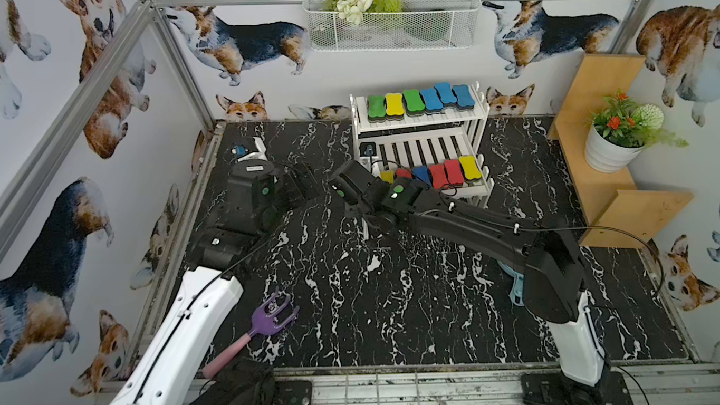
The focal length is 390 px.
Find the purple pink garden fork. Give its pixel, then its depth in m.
(265, 321), 0.852 m
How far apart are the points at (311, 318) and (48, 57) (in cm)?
68.6
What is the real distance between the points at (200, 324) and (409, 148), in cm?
64.6
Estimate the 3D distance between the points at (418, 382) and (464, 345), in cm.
12.0
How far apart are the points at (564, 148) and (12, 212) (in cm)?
114.4
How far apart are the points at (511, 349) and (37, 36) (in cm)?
104.2
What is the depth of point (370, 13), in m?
0.854
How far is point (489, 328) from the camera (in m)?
0.845
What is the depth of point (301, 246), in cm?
96.9
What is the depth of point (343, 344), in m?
0.824
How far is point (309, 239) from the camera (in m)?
0.980
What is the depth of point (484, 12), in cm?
100.4
